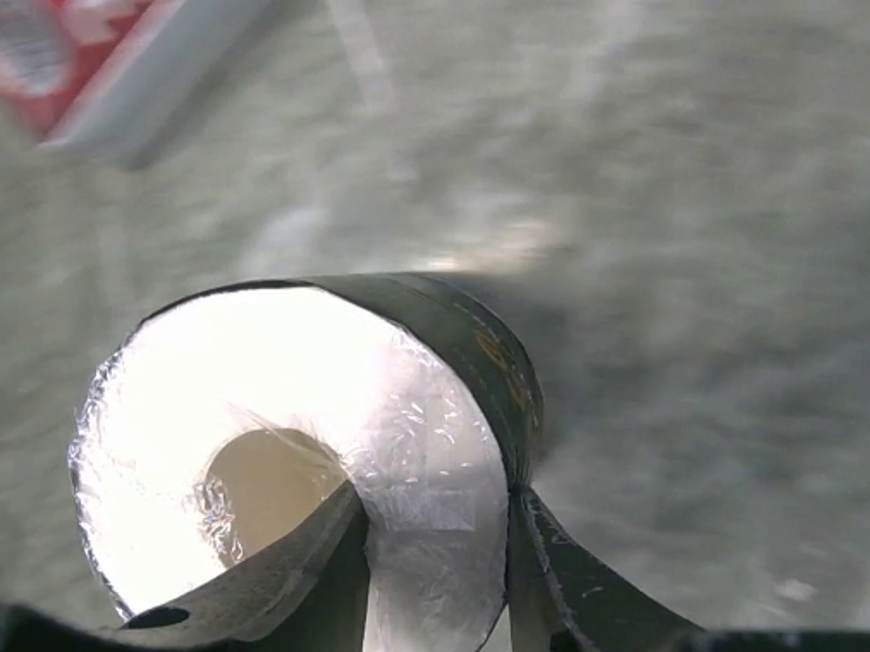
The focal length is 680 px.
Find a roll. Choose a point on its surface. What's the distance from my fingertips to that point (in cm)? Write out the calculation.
Where the fingertips would meet: at (443, 497), depth: about 14.9 cm
Roll: at (263, 394), depth: about 13.8 cm
Ahead = object depth - fingertip depth = 13.8 - 14.9 = -1.1 cm
Right of the fingertips: about -3.6 cm
Down from the fingertips: about -2.2 cm
Distance = sqrt(ahead^2 + right^2 + down^2) = sqrt((-1.1)^2 + (-3.6)^2 + (-2.2)^2) = 4.4 cm
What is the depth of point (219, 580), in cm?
9.0
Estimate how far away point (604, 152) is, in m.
0.21
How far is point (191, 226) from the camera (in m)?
0.25
